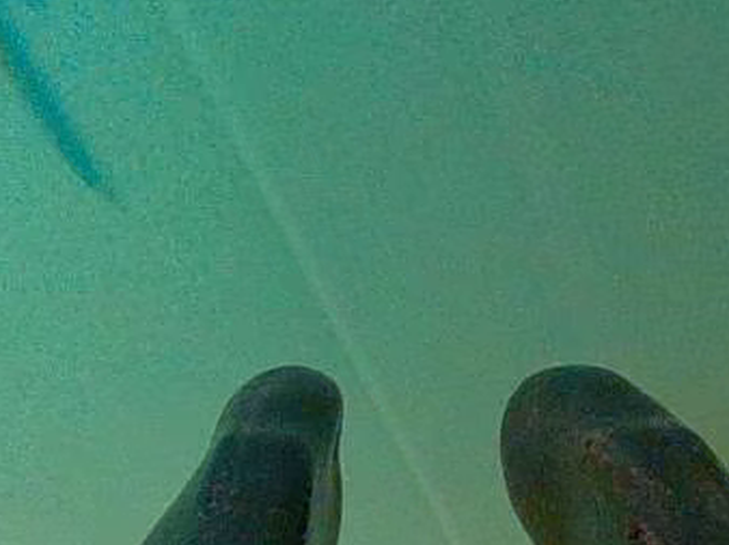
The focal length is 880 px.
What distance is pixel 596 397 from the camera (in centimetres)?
8.3

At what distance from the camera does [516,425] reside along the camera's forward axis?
9.3 centimetres

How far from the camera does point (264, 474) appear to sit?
0.234 feet

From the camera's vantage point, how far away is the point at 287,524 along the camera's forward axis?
67mm

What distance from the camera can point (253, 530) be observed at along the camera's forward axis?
0.066 metres

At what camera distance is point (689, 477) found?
2.67 inches

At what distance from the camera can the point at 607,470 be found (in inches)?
2.82

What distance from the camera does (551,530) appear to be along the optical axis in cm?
8.3
